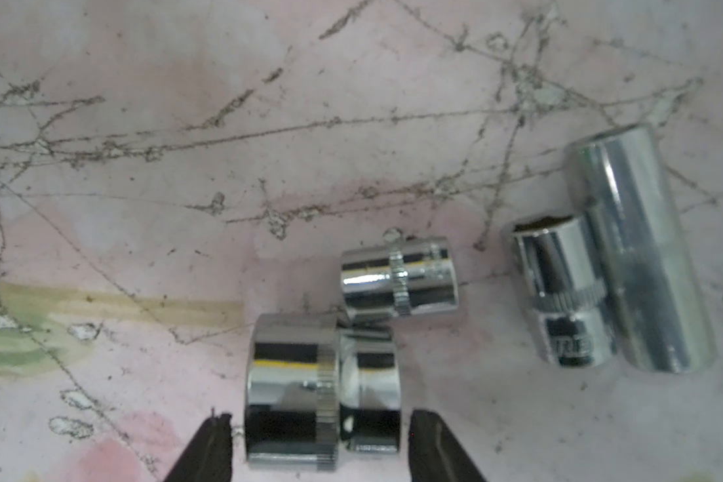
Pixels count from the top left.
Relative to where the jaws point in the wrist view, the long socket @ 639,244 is 3.7 centimetres up.
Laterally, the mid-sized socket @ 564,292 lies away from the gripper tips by 5.2 centimetres right.
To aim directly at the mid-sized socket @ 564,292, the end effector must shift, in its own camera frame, up.
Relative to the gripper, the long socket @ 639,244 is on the right.
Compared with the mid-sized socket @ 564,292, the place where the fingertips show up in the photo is lower.
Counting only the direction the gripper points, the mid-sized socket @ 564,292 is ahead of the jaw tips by 1.2 centimetres.
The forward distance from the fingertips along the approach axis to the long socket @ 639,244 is 1.4 centimetres.
